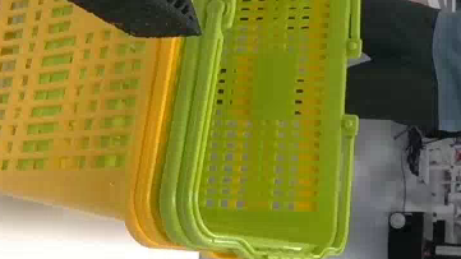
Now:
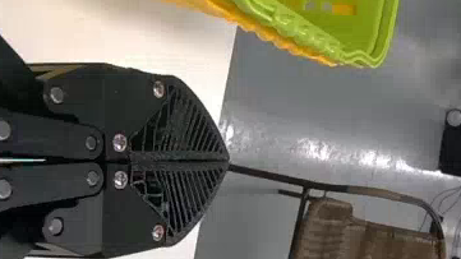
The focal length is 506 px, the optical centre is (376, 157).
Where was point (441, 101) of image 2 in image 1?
[381, 205]
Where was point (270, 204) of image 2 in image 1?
out of view
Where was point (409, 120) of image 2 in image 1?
[354, 230]
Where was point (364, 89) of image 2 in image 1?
hidden
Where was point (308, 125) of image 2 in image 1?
hidden
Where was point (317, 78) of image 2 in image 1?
hidden
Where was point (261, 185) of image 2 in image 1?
out of view
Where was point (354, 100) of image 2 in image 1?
hidden
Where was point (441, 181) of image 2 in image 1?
out of view
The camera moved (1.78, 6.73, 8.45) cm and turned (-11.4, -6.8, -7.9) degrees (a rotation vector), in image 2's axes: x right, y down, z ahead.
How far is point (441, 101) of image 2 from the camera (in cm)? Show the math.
Match in image 1: (381, 205)
Lens distortion: small
Corrected for the turn = (381, 205) rotated by (11.4, 6.8, 7.9) degrees = (442, 109)
Shift in y = 109 − 101 = 8 px, too small to triangulate
Depth ≈ 427.1 cm
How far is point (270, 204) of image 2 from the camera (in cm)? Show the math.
Match in image 1: out of view, so can't triangulate
Depth ≈ 206.1 cm
